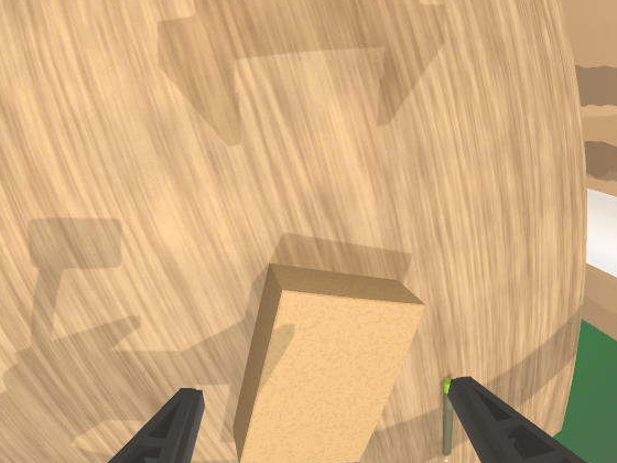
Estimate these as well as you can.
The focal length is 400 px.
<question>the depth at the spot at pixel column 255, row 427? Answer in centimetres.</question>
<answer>22.8</answer>
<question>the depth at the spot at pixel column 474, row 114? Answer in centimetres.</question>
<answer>25.0</answer>
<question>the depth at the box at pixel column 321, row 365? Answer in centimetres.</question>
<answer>22.5</answer>
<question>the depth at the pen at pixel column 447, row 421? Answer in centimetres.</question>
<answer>32.6</answer>
